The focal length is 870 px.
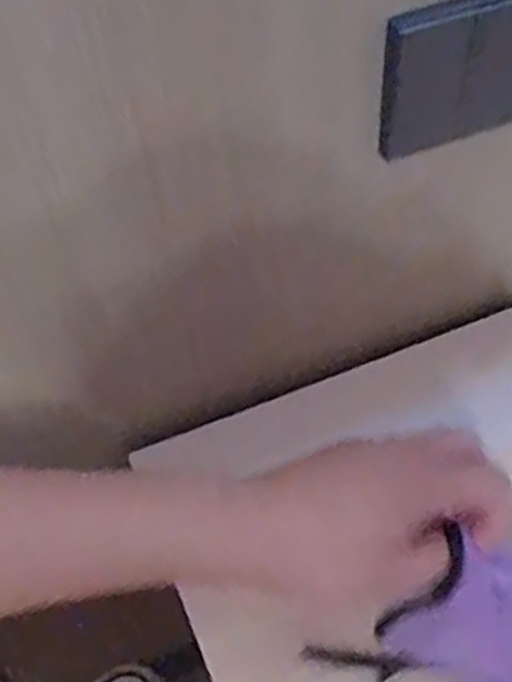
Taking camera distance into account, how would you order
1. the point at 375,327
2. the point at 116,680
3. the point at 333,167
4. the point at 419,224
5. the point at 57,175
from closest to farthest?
the point at 57,175 → the point at 333,167 → the point at 419,224 → the point at 375,327 → the point at 116,680

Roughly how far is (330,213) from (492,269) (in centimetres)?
15.2

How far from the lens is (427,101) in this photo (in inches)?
18.38

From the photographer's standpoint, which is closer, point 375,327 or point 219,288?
point 219,288

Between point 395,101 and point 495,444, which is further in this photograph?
point 495,444

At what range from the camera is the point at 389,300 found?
593mm

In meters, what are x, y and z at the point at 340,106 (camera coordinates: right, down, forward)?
(0.045, -0.126, 0.466)

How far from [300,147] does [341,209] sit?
0.06 metres

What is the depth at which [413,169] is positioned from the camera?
51.4cm

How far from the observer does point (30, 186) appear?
0.44 metres

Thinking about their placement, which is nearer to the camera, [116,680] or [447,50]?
[447,50]

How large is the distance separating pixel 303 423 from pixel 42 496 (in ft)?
1.00

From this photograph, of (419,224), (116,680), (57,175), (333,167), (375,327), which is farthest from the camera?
(116,680)

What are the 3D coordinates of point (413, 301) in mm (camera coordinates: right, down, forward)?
(110, -28, 602)

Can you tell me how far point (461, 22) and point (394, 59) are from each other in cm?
3.8

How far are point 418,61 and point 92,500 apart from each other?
0.28 m

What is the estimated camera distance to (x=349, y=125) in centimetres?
47.5

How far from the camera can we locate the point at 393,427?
22.98 inches

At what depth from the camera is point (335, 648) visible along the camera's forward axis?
1.639 feet

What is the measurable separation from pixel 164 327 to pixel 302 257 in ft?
0.31

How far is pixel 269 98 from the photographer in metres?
0.45

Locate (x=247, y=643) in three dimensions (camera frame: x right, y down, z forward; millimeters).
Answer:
(-5, 178, 506)

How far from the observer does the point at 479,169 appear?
1.747ft
